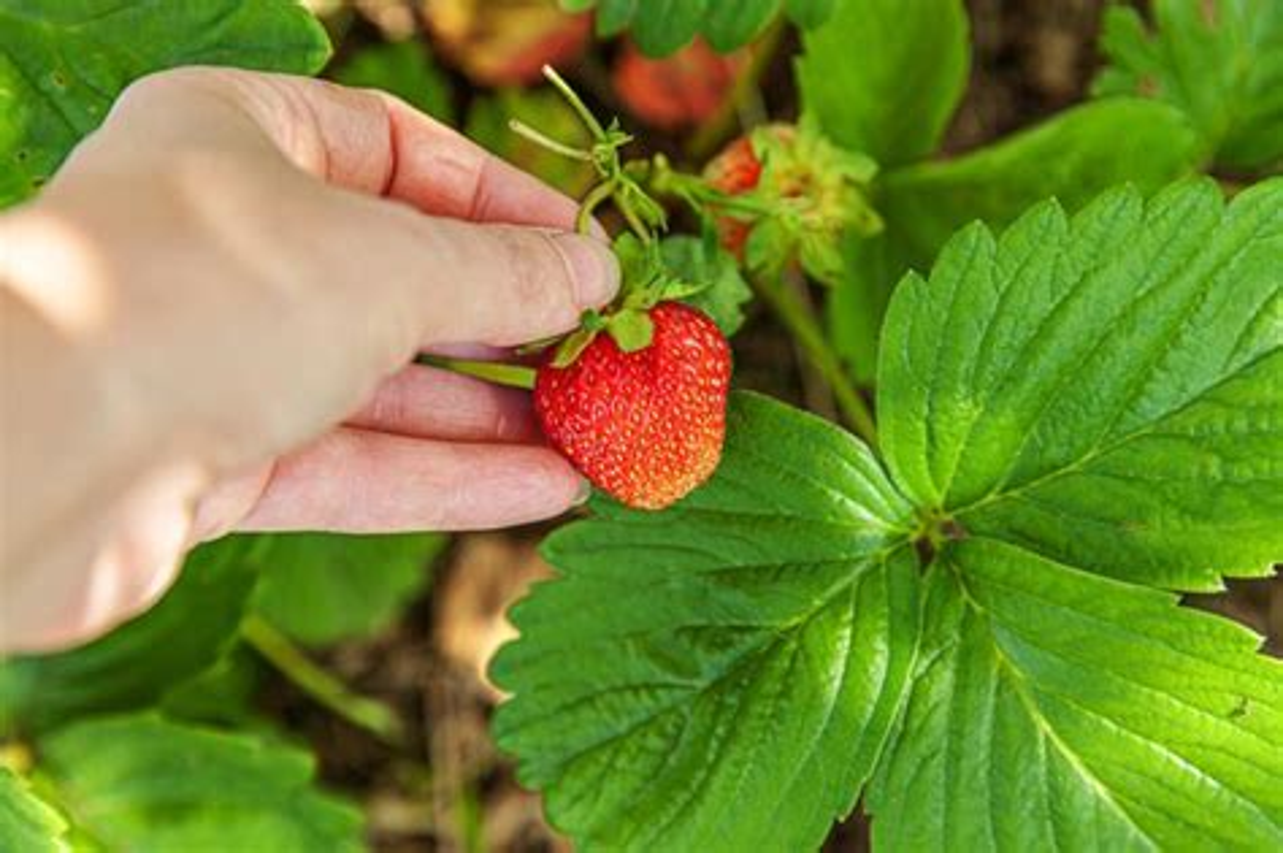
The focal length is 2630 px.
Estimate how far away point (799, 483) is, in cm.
47.7
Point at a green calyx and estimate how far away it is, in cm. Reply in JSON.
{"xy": [629, 301], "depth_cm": 44.9}
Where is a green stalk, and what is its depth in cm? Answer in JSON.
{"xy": [818, 353], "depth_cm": 56.3}
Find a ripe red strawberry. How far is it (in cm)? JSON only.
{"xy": [642, 410], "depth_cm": 44.6}
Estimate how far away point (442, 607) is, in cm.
66.0
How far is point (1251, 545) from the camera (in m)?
0.46
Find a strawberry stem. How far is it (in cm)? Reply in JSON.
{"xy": [604, 166], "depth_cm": 45.2}
